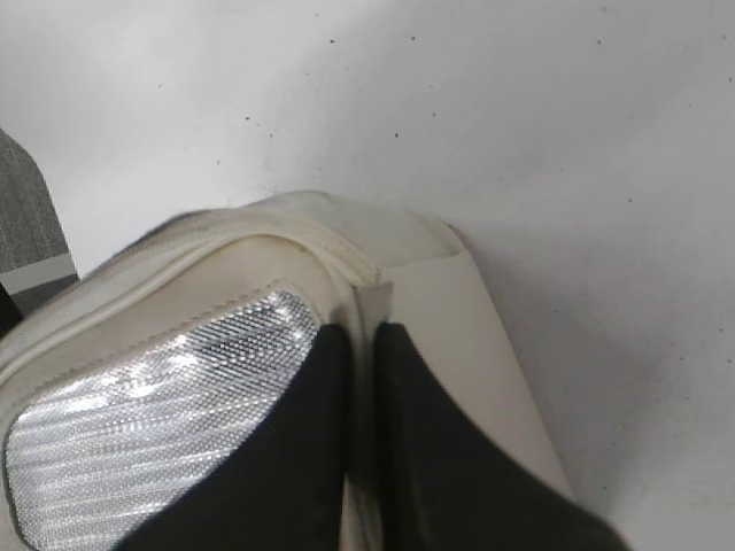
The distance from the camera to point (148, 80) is 295 millimeters.
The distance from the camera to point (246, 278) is 125 millimeters.
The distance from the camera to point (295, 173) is 265 millimeters.
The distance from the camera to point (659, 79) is 207 millimeters.
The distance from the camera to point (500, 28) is 228 millimeters.
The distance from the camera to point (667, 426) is 211 millimeters.
